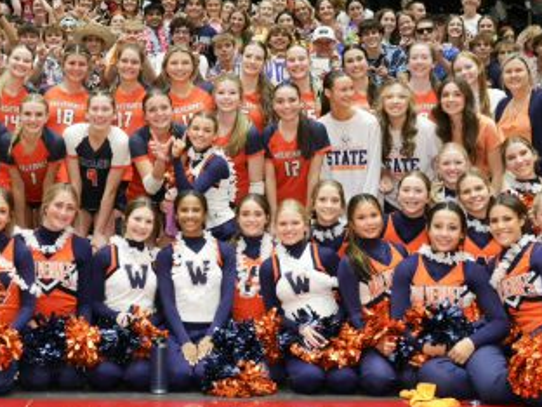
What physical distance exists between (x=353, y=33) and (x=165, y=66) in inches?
121

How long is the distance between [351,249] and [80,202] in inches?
65.3

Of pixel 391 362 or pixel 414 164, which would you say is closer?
pixel 391 362

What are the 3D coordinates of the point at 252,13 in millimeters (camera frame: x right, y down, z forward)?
(-192, -1990, 11125)

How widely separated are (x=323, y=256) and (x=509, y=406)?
1237mm

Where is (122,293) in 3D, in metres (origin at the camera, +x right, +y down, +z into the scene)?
(-0.81, 0.49, 5.81)

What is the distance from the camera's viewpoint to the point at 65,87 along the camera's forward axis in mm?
6677

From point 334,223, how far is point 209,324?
899mm

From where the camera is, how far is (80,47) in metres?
6.88

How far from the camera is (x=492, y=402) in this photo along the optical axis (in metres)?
5.37

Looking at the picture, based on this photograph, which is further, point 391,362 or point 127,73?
point 127,73

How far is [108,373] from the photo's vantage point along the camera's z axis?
219 inches

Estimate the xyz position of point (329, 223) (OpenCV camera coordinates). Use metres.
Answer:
(0.32, 0.11, 5.97)

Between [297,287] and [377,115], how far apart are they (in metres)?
1.45

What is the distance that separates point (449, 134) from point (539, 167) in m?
0.73

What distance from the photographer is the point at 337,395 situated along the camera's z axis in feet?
18.3

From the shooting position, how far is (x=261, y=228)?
5886 mm

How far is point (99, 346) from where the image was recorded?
5494 mm

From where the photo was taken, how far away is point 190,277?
5.80 m

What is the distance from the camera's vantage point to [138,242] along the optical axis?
5856 millimetres
